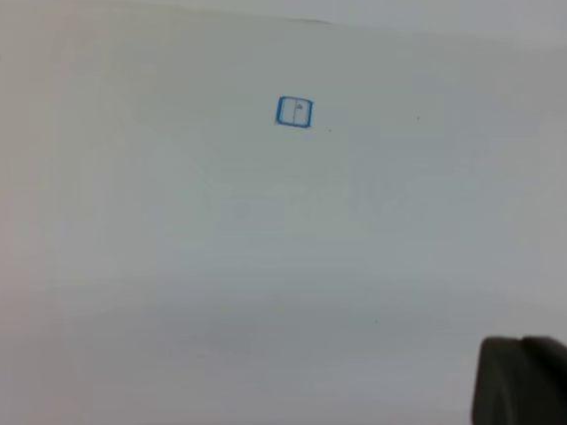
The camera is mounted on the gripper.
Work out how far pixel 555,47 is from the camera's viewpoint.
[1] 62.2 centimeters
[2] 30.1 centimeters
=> 1
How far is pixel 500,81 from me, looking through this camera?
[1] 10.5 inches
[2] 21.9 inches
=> 2
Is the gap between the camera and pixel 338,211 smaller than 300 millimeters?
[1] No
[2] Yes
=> 1
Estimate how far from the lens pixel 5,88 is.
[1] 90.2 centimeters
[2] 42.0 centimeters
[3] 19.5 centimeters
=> 2
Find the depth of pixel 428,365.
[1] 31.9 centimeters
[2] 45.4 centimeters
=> 1
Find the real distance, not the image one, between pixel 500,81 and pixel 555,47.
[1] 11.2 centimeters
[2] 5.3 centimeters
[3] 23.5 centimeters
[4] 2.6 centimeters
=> 1
